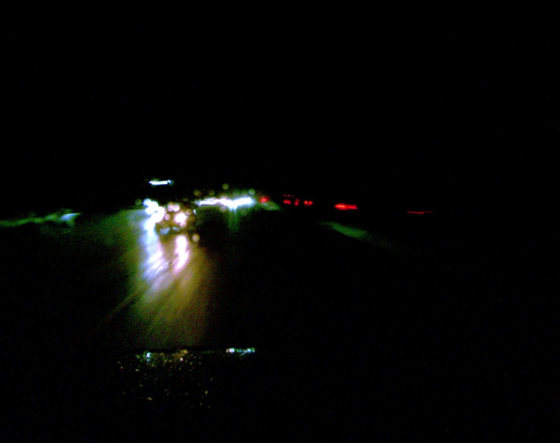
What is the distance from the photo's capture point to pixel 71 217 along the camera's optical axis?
63.8 feet

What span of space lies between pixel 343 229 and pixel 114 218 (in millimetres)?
24595

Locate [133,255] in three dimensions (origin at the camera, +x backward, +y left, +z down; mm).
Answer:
(-8571, 4560, 1058)

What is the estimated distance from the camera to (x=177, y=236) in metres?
13.5

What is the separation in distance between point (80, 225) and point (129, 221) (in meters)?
3.47

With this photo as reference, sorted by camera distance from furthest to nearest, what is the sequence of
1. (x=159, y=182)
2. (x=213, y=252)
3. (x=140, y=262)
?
(x=159, y=182) → (x=213, y=252) → (x=140, y=262)

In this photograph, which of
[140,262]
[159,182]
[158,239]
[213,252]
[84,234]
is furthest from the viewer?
[159,182]

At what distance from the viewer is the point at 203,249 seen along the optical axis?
31.1 feet

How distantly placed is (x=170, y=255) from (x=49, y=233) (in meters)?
11.6

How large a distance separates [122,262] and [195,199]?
30420mm

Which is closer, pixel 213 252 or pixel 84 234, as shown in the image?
pixel 213 252

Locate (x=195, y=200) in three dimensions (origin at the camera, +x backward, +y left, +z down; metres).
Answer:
(-36.82, 11.11, -2.70)

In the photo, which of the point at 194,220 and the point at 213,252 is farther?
the point at 194,220

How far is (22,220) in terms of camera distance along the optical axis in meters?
14.9

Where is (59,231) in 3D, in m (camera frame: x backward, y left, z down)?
(-15.40, 12.80, 0.66)

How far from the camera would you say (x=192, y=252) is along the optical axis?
8.88 meters

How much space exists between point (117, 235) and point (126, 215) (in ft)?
59.7

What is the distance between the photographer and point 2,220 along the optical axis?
13.5 m

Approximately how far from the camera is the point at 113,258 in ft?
26.5

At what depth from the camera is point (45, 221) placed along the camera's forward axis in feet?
54.7

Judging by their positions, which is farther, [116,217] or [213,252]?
[116,217]

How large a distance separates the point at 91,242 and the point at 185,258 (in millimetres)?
6012

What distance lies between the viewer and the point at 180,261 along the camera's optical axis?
25.0ft
